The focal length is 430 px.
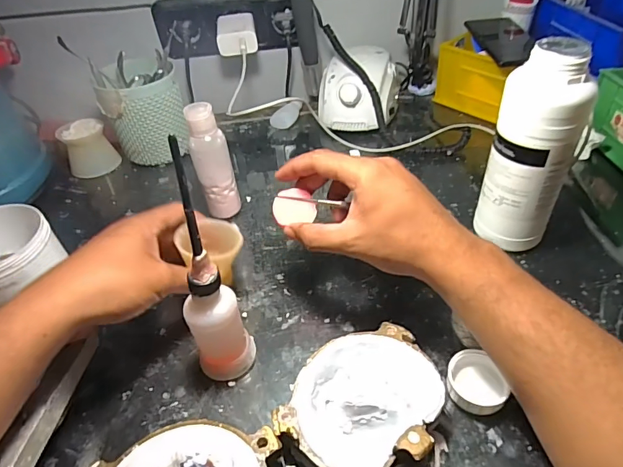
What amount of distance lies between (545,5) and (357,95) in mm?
354

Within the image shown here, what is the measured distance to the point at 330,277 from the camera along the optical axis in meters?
0.42

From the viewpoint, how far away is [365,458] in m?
0.27

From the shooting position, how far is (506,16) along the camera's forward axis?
0.66 metres

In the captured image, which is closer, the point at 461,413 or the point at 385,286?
the point at 461,413

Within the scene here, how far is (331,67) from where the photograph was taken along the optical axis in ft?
1.99

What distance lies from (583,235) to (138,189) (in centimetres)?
52.0

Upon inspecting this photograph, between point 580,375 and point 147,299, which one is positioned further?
point 147,299

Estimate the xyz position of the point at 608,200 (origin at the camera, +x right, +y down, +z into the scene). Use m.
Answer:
(0.388, -0.043, 0.542)

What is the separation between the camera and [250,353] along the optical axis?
349 mm

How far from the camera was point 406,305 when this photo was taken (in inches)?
15.17

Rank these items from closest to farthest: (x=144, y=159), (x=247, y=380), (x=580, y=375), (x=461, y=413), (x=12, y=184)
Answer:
1. (x=580, y=375)
2. (x=461, y=413)
3. (x=247, y=380)
4. (x=12, y=184)
5. (x=144, y=159)

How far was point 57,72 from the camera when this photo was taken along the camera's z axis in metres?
0.63

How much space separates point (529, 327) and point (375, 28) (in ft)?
2.00

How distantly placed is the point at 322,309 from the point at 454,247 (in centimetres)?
14.4

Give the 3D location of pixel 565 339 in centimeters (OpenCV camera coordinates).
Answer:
(15.0, 6.2, 24.7)

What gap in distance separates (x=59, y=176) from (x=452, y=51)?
56.1cm

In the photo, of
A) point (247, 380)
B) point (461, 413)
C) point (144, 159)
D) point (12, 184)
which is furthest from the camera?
point (144, 159)

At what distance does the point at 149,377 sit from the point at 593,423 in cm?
31.0

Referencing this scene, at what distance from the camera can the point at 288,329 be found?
14.89 inches

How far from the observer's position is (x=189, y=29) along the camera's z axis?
63.3 cm

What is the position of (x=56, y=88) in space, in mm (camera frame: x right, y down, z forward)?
(-360, -207, 639)

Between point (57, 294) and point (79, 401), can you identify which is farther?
point (79, 401)
